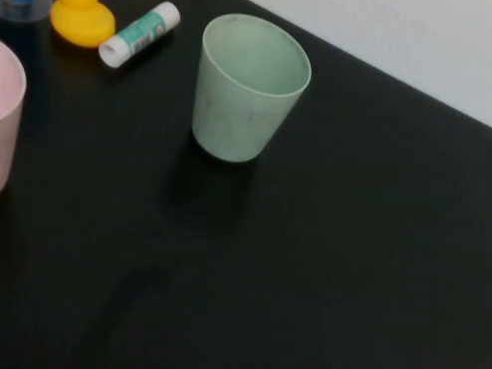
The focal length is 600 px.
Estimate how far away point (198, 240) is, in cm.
48.1
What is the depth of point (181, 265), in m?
0.46
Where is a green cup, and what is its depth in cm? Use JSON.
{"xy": [247, 91], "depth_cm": 45.7}
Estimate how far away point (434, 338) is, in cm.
52.5
